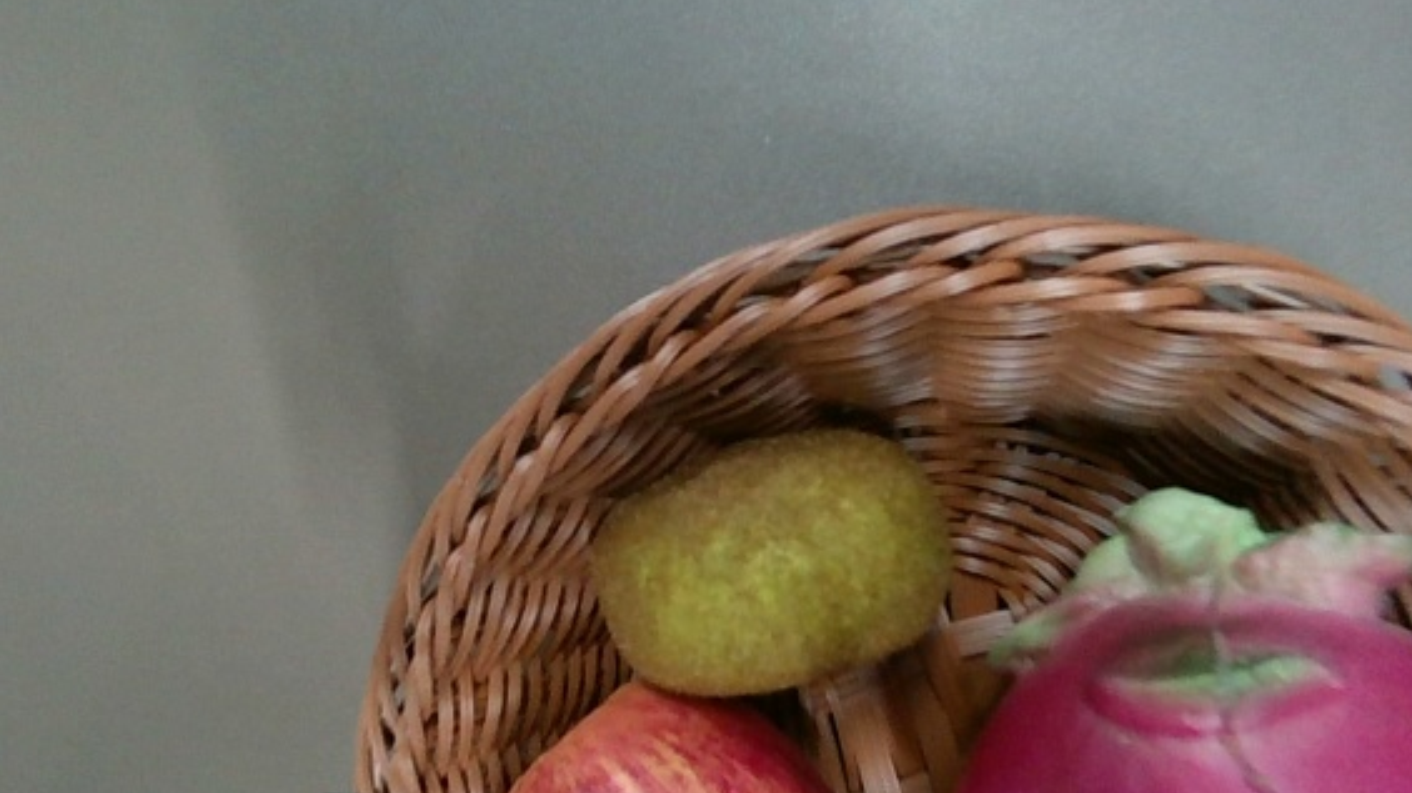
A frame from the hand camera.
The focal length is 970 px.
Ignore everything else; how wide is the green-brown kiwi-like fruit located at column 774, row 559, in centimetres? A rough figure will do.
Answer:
7 centimeters
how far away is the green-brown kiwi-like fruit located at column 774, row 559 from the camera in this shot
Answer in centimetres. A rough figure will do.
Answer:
17 centimeters
